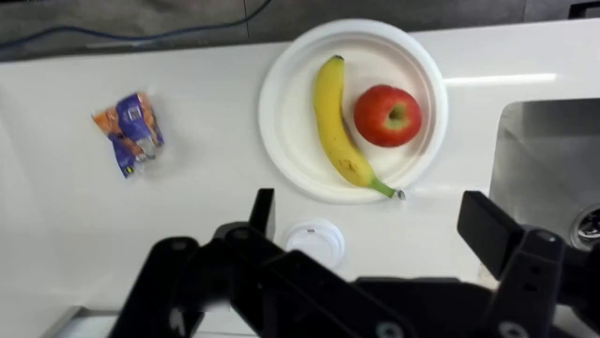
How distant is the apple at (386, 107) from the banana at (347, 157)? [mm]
They're about 85 mm apart.

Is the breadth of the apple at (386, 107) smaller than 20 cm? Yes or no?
Yes

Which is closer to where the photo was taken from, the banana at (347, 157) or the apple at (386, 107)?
The apple is nearer the lens.

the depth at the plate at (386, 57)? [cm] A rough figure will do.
40 cm or so.

